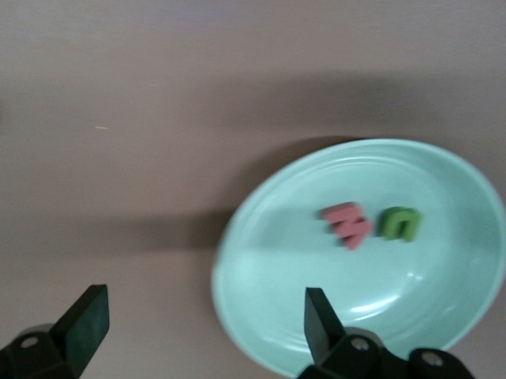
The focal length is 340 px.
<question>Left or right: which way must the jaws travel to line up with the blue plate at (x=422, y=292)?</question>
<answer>right</answer>
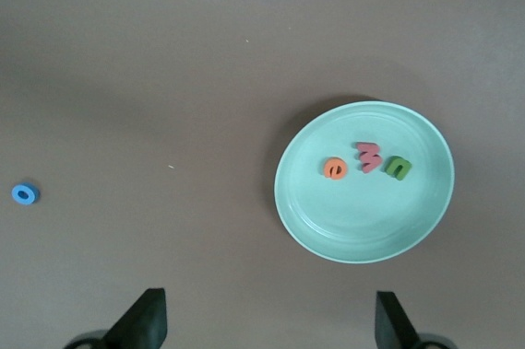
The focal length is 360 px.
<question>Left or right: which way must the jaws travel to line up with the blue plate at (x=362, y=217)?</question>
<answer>right</answer>
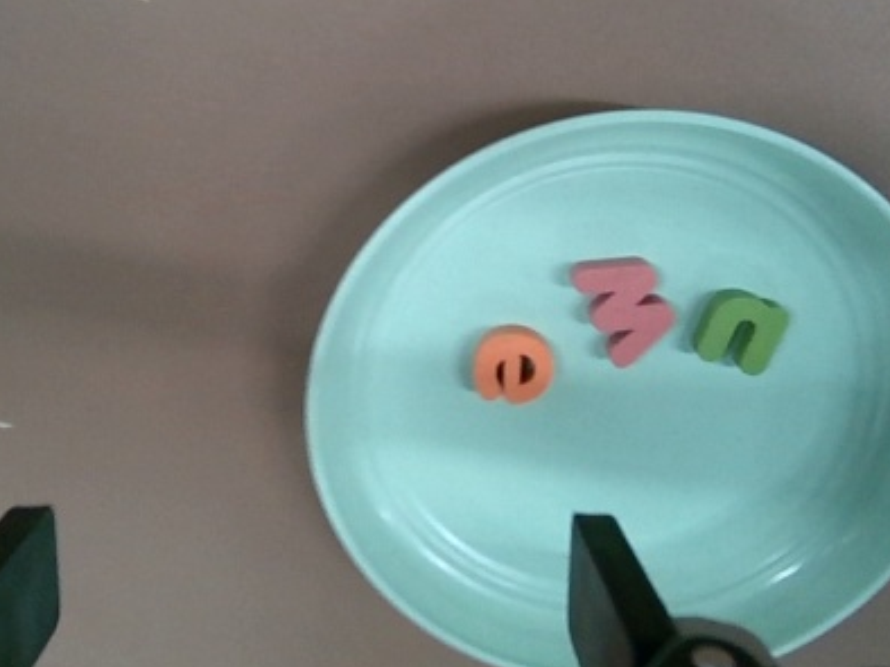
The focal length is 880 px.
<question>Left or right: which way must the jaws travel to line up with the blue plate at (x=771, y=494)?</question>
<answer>right</answer>
